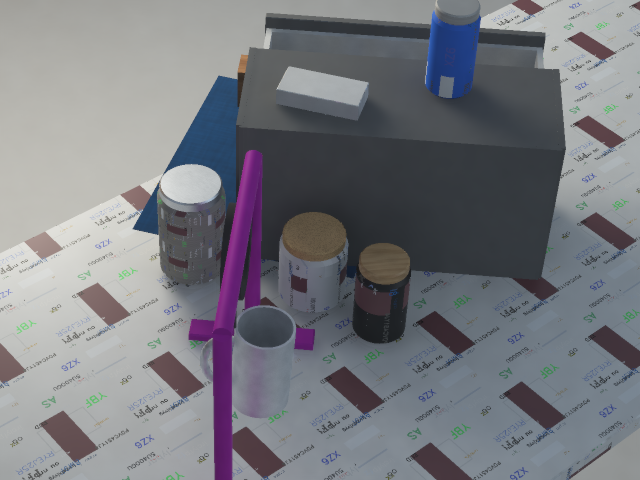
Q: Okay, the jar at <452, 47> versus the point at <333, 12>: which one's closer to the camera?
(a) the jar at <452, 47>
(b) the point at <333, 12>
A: a
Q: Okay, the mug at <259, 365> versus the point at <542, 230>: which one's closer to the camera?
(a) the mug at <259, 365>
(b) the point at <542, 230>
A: a
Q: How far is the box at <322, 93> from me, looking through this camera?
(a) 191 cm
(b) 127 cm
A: a
